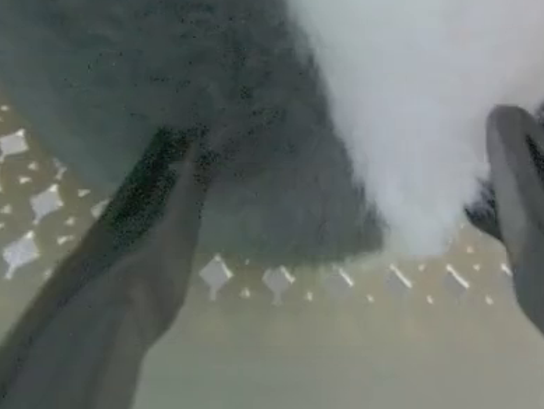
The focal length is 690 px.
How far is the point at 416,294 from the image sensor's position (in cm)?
14.5

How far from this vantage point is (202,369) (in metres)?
0.128

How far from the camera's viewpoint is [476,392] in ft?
0.416

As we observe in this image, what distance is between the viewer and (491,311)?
14.3 centimetres
